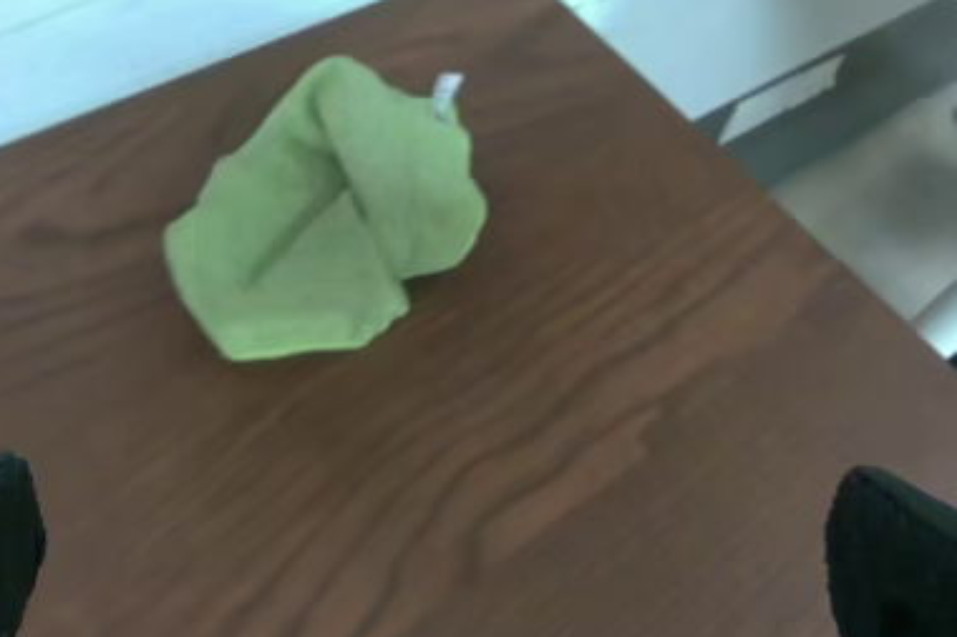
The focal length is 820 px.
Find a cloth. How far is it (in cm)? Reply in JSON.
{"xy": [341, 207], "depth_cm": 41.0}
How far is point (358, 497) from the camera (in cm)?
38.1
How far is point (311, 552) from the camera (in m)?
0.365
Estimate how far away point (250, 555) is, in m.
0.363
